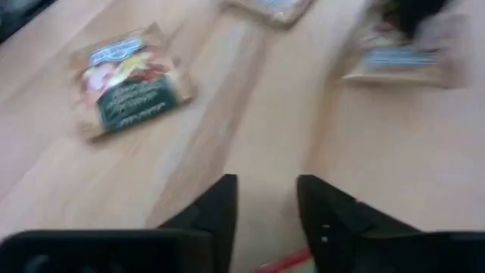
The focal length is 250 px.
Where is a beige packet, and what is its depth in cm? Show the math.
Pixel: (132, 83)
Endpoints: (76, 98), (173, 63)
Apparent span = sqrt((173 - 76)^2 + (98 - 63)^2) = 103 px
True span ≈ 6.0 cm
Distance = focal length * true span / apparent span = 250 * 6.0 / 103 = 14.6 cm
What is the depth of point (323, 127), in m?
0.133
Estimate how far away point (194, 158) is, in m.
0.124
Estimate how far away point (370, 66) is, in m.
0.150
